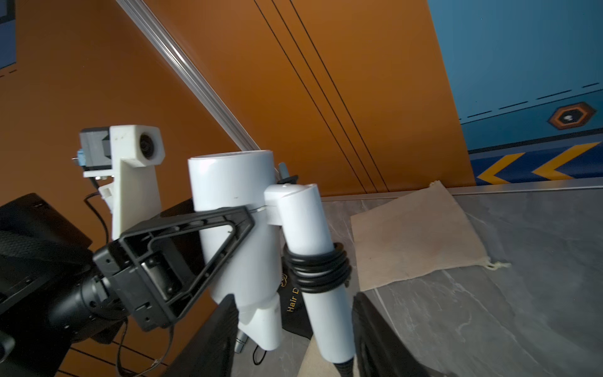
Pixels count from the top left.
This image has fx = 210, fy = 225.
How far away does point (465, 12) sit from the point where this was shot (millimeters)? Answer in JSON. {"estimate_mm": 317}
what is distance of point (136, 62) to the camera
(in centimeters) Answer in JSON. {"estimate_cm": 59.8}
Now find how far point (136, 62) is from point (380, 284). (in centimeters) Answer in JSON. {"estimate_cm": 83.0}
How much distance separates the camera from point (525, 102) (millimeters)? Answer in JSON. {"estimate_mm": 354}
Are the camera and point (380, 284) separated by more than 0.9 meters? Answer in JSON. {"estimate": false}
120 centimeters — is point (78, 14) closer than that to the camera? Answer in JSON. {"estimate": true}
